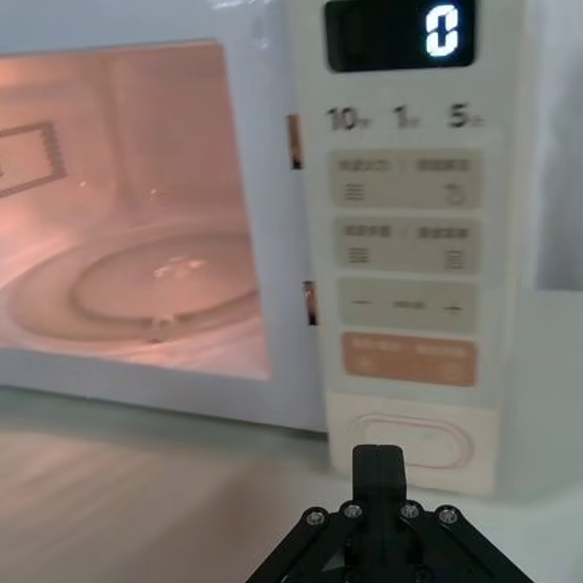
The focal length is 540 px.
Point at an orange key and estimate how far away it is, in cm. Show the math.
Position in the image: (408, 359)
Opposite edges: (342, 352), (474, 365)
Size in the image = sqrt((474 - 342)^2 + (365 - 352)^2) = 133 px
Actual size ≈ 5.8 cm
Distance from the camera = focal length * actual size / size in the image = 540 * 5.8 / 133 = 23.5 cm
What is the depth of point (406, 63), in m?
0.18
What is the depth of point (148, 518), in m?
0.27
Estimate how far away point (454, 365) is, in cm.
22.7
